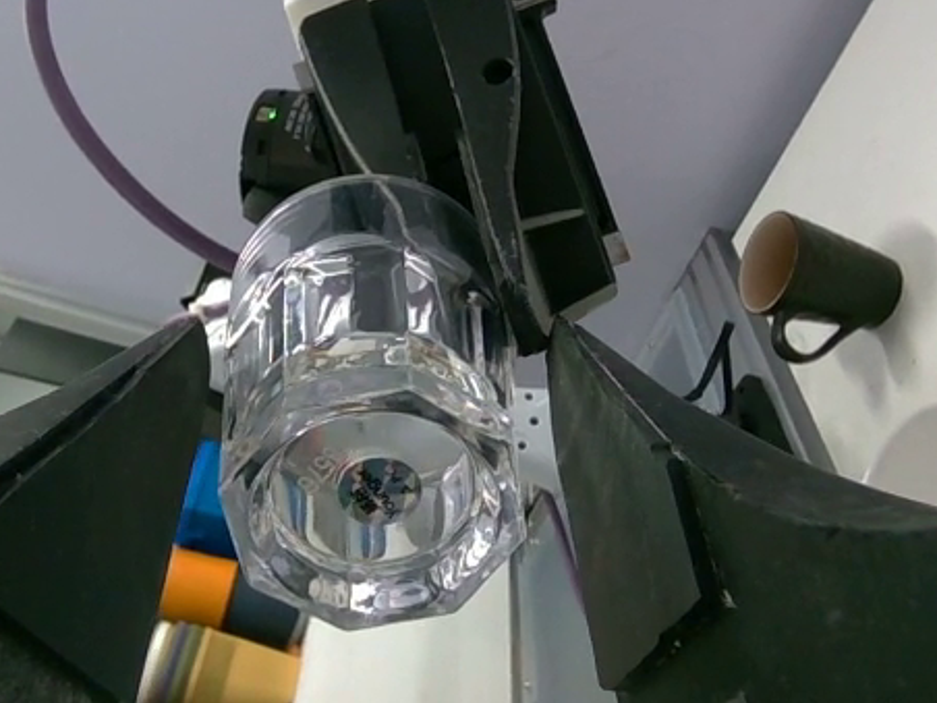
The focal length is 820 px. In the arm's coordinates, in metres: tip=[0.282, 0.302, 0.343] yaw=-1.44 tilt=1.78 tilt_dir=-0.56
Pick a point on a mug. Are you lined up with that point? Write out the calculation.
Mug: at (805, 272)
Where the gripper would land if lowered straight down: (374, 340)
Error right in the picture ≈ 0.022 m
Error up in the picture ≈ 0.343 m
Picture right, in the arm's axes = (cos(yaw), sin(yaw)) = (cos(-1.44), sin(-1.44)) = (0.130, -0.991)
Picture up, in the arm's axes = (-sin(yaw), cos(yaw)) = (0.991, 0.130)
Move = error right × picture right + error up × picture up = 0.022 × (0.130, -0.991) + 0.343 × (0.991, 0.130) = (0.343, 0.023) m
Goal = tip + move = (0.282, 0.302) + (0.343, 0.023) = (0.625, 0.325) m
Distance to move = √(0.343² + 0.023²) = 0.344 m
Lined up (within 0.02 m)? 0.344 ≥ 0.02, so no
